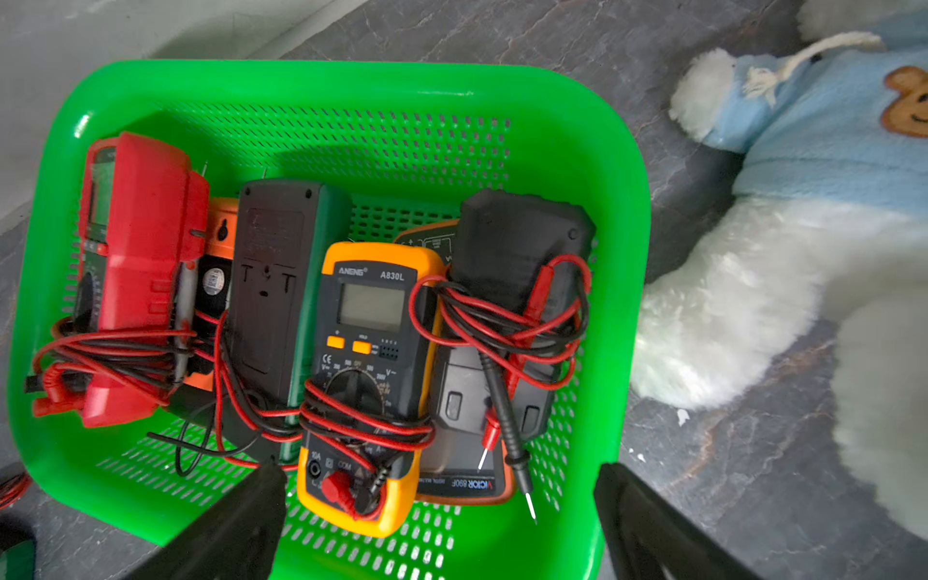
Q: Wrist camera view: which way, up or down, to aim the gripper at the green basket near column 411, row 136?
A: up
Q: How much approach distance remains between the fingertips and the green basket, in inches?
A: 6.0
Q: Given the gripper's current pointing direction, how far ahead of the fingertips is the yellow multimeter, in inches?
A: 2.9
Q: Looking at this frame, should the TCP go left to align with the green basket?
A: yes
